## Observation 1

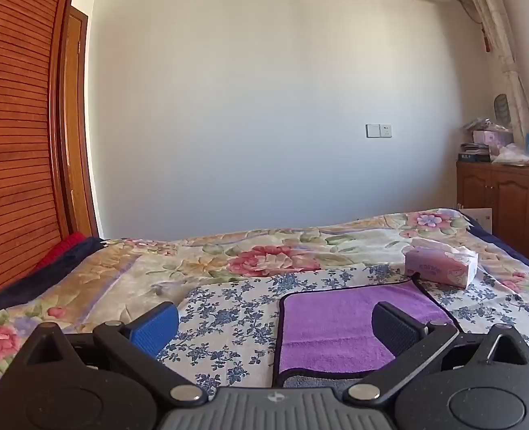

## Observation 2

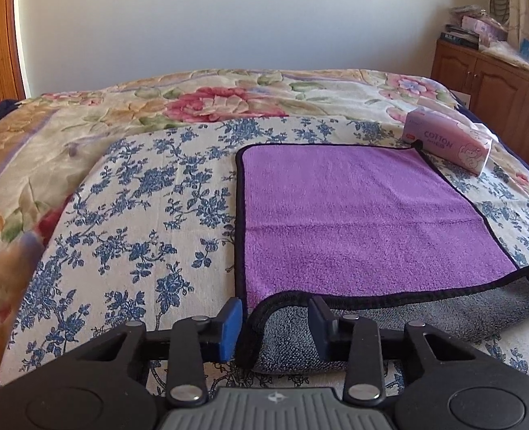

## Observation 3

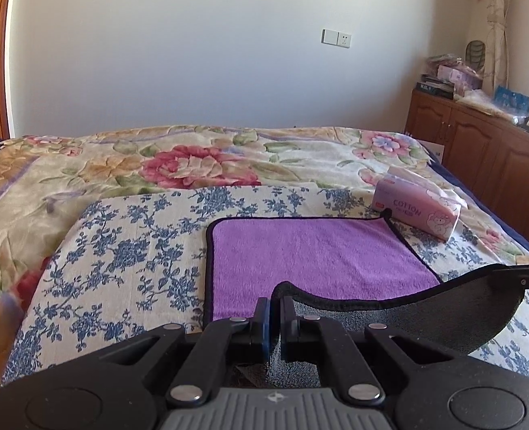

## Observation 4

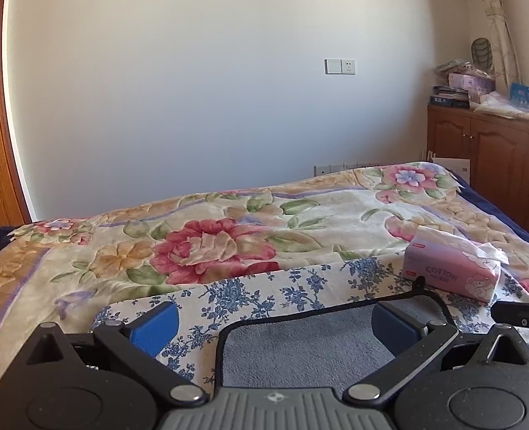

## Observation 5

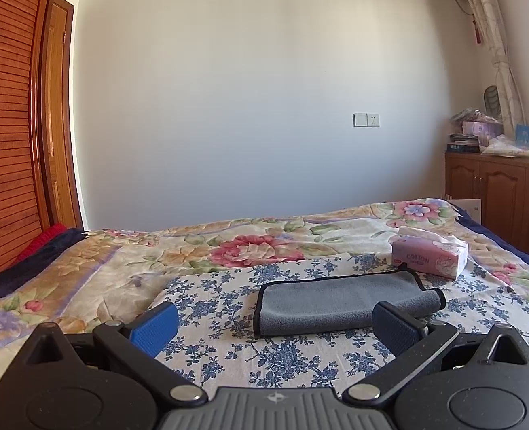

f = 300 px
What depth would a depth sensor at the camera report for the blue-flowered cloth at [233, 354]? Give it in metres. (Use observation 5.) Roughly 0.38 m from the viewpoint.
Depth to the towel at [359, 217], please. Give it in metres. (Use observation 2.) Roughly 0.29 m from the viewpoint.
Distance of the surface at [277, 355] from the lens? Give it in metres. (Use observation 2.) It's roughly 0.16 m from the lens.
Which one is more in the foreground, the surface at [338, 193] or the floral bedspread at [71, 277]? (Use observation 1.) The floral bedspread at [71, 277] sits closer.
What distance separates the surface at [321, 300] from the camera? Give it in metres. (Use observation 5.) That's 0.49 m.
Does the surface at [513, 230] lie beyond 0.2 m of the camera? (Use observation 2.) Yes
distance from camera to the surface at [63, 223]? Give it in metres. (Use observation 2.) Approximately 0.29 m.
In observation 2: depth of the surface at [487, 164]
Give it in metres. About 0.45 m from the camera.
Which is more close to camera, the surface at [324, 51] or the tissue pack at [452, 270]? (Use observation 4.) I'd say the tissue pack at [452, 270].
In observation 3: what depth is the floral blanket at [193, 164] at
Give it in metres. It's 0.69 m away.
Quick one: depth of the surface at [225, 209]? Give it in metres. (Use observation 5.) Looks like 1.89 m.
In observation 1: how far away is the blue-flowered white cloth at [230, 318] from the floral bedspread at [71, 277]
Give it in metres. That's roughly 0.50 m.
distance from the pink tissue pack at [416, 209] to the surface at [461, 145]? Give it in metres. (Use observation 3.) roughly 1.24 m
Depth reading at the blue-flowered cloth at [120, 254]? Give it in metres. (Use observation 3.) Maybe 0.35 m.
